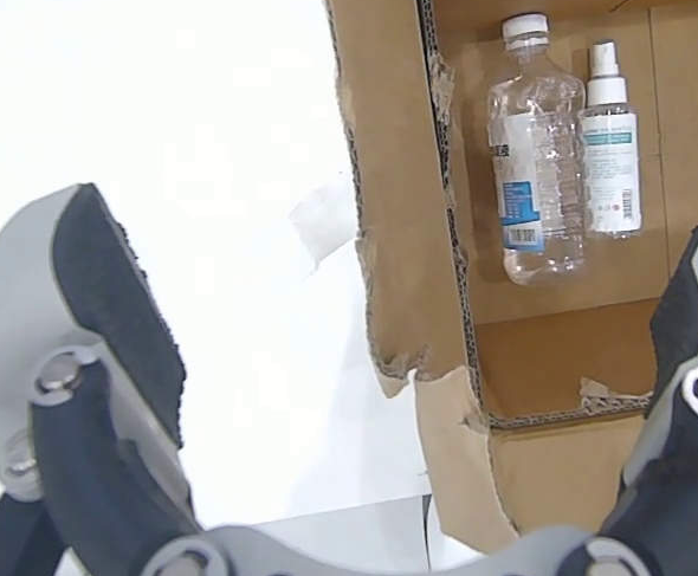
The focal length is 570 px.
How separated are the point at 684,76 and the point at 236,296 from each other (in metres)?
0.383

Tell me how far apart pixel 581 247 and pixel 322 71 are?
22.8cm

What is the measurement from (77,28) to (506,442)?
411 mm

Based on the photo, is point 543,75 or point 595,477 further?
point 543,75

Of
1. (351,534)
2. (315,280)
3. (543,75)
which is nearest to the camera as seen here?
(543,75)

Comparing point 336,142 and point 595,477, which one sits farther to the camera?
point 336,142

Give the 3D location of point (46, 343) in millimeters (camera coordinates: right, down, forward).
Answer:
(-46, 8, 91)

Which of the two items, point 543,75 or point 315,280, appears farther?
point 315,280

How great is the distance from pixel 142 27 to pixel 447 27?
22.8 cm

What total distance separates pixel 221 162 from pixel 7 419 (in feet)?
1.181

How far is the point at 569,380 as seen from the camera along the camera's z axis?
0.330 m

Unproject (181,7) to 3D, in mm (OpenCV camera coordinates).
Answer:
(-126, -207, 405)

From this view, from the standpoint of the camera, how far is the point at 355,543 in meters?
0.528

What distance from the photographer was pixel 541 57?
14.47 inches

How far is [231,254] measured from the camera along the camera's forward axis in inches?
17.50

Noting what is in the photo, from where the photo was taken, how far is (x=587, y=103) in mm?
390

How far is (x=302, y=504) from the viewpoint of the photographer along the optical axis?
1.597 feet

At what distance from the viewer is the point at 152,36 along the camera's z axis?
1.350ft

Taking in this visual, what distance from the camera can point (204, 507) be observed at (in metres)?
0.493

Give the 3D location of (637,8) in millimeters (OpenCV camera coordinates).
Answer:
(210, -202, 370)

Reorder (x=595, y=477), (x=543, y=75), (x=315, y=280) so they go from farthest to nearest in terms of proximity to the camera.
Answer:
(x=315, y=280) → (x=543, y=75) → (x=595, y=477)

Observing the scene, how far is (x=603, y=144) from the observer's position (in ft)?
1.235

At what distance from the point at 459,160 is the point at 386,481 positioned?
263 millimetres
